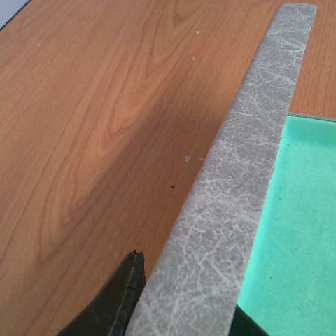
What distance is pixel (x=324, y=49) from the camera at, in cm?
Answer: approximately 23.0 centimeters
is the camera less than 3.4 centimeters away from the raised grey lid at (x=245, y=182)
Answer: no
How far is pixel (x=7, y=133) from me, looking through this camera, in cm?
Answer: approximately 22.3 centimeters
Is pixel (x=191, y=152) further away from the camera than pixel (x=212, y=220)?
Answer: yes
So which is further, pixel (x=6, y=93) or pixel (x=83, y=294)?
Answer: pixel (x=6, y=93)
How far does pixel (x=215, y=265) lie from the point of view of this shot, in cm?
Answer: approximately 5.6 centimeters
